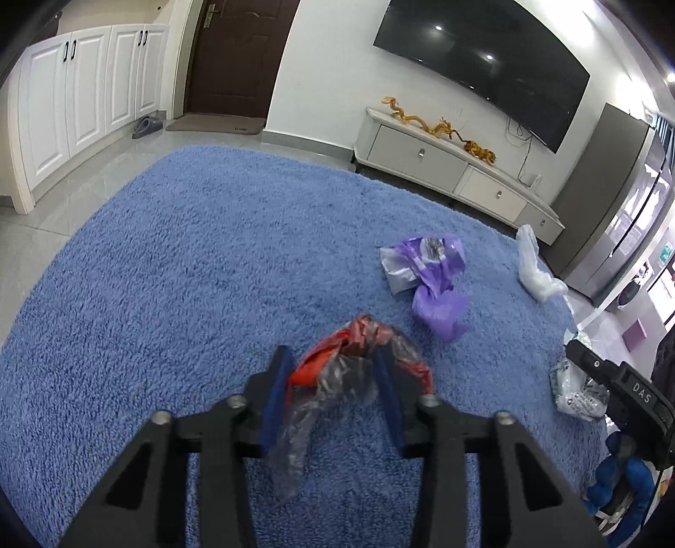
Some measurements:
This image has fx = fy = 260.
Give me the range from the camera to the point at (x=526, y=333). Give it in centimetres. 20.4
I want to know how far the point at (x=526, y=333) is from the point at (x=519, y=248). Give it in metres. 0.112
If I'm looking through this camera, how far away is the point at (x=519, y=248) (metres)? 0.257
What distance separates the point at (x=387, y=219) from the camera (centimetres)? 25.3
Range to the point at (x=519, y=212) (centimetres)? 148.9
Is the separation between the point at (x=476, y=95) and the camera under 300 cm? Yes
